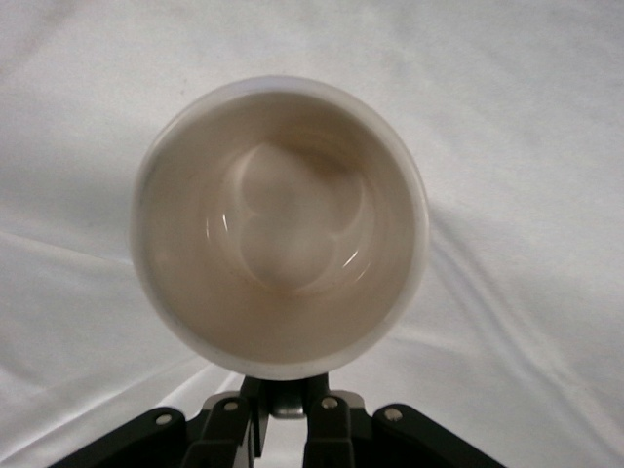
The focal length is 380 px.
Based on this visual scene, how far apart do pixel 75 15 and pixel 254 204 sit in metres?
0.182

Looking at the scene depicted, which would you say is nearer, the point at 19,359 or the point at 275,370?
the point at 275,370

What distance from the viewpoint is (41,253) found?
242mm

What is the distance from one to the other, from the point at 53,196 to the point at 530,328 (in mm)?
315

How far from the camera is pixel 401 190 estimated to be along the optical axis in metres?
0.168

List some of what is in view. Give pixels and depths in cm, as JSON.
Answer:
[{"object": "mug", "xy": [280, 224], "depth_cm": 17.8}]

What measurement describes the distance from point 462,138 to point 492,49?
5.5cm

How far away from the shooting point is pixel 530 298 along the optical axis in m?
0.234

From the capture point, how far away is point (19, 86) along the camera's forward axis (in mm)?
235

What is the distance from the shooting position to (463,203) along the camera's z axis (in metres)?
0.229

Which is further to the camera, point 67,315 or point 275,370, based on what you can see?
point 67,315

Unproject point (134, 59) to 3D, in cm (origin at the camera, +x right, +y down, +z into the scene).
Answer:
(-11.3, -11.0, 23.5)

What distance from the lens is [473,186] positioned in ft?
0.747

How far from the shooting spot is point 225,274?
0.165 m

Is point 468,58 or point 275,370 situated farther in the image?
point 468,58

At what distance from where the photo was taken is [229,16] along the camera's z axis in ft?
0.760

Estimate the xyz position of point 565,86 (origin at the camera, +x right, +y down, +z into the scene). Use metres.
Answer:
(0.150, -0.089, 0.223)

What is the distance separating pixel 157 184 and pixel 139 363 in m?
0.176
